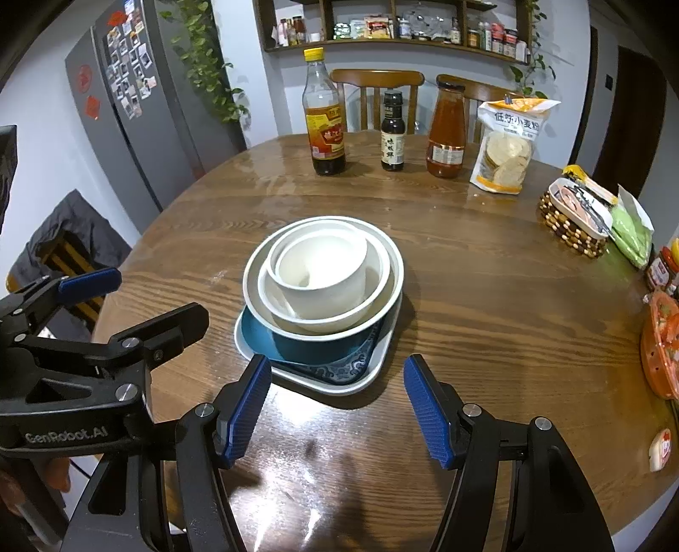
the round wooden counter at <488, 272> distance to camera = 285 mm.
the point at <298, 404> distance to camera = 215 mm.
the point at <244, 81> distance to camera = 975 mm.
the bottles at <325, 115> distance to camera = 351 mm.
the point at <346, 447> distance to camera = 188 mm.
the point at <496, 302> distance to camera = 259 mm.
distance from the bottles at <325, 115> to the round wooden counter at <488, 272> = 337 mm.
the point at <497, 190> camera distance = 378 mm.
